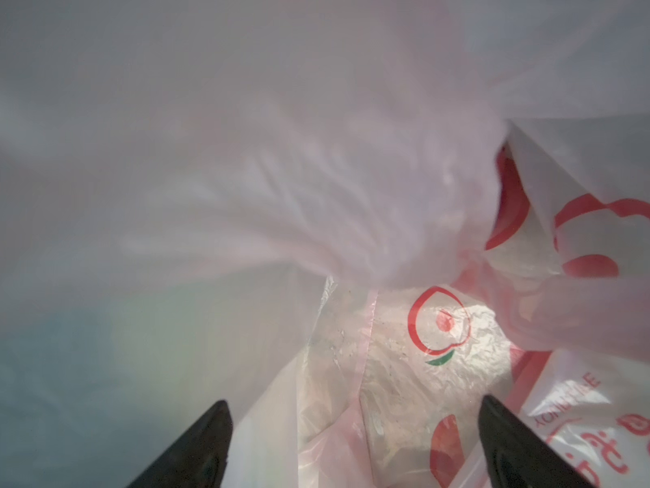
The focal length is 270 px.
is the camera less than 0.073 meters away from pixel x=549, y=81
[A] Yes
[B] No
B
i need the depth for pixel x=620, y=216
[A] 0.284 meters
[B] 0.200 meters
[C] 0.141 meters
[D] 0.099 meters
C
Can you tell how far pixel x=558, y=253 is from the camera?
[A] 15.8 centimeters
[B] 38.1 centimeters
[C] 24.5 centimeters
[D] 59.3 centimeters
A
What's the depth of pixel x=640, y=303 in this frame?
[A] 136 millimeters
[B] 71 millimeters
A
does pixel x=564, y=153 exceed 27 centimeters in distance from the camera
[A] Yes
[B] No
B
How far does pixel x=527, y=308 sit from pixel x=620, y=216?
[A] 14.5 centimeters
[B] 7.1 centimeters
B
